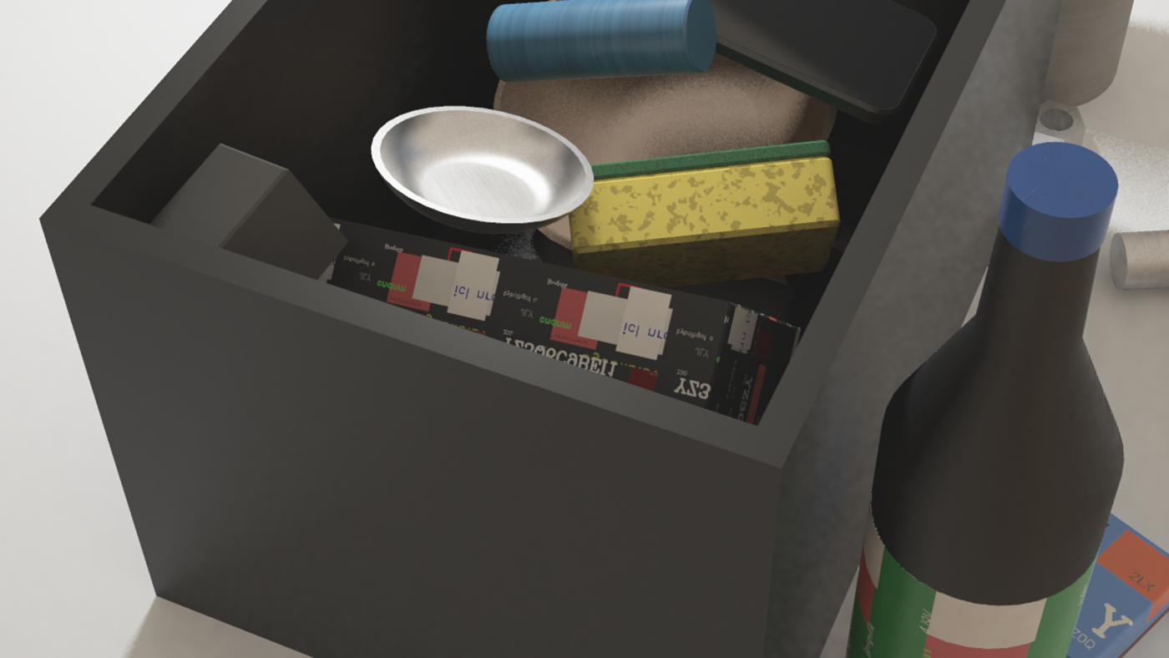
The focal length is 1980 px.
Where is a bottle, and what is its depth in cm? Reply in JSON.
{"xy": [1000, 444], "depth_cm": 58.8}
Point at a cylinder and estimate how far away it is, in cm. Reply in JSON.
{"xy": [600, 39], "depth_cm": 78.6}
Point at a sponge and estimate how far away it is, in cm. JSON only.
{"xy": [709, 216], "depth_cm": 74.7}
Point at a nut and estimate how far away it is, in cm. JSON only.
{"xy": [1060, 122], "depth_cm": 99.0}
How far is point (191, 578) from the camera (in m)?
0.789
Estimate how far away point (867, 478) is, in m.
0.761
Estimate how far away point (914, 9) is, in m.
0.910
